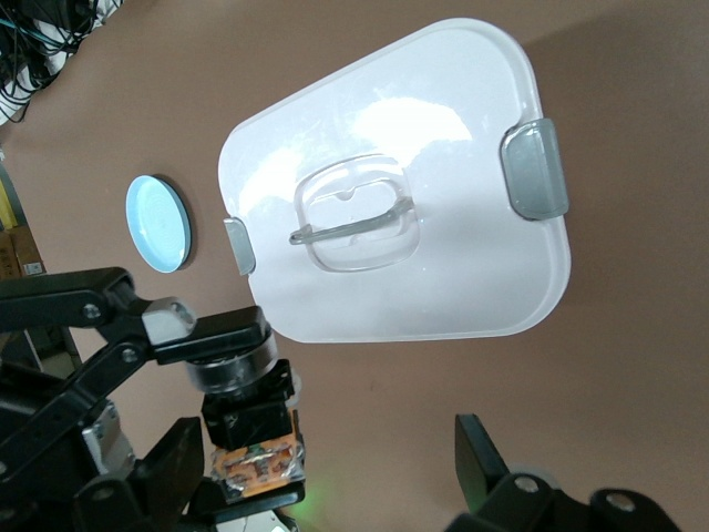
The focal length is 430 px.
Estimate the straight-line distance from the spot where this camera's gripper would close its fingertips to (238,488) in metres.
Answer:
0.049

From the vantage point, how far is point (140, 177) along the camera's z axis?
30.96 inches

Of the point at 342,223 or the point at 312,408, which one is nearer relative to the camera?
the point at 342,223

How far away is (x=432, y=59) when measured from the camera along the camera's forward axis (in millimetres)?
302

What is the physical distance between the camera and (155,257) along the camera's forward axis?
0.848 meters

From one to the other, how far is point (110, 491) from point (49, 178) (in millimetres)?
1204

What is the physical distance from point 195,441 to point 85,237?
3.508 feet

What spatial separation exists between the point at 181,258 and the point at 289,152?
0.484 m

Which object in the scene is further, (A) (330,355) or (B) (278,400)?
(A) (330,355)

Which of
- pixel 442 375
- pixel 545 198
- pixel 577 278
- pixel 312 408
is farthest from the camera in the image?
pixel 312 408

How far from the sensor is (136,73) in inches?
29.15

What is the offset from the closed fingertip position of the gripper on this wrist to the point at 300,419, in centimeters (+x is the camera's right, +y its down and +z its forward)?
(-8.8, 20.5, 58.4)

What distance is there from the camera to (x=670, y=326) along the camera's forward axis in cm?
40.0

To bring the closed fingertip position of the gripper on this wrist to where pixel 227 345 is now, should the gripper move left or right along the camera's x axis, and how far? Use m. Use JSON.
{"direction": "left", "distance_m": 0.035}

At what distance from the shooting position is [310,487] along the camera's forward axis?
790mm

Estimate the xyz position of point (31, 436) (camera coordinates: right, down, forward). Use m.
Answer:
(-0.113, 0.059, 0.148)

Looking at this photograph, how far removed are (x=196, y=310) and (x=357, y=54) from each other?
569 millimetres

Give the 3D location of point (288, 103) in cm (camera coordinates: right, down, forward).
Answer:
(-6.1, -14.7, 38.4)

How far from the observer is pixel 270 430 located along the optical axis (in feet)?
0.557

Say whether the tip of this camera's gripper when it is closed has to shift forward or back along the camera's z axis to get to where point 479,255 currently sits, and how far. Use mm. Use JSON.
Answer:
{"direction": "forward", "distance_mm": 161}

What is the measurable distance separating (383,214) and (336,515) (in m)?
0.648

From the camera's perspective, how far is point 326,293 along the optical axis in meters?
0.422

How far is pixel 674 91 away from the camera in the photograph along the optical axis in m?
0.353

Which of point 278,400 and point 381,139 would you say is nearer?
point 278,400

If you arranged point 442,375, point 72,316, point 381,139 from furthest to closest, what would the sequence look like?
point 442,375
point 381,139
point 72,316

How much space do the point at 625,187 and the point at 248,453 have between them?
15.44 inches

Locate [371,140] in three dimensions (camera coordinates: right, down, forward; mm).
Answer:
(12, -104, 349)
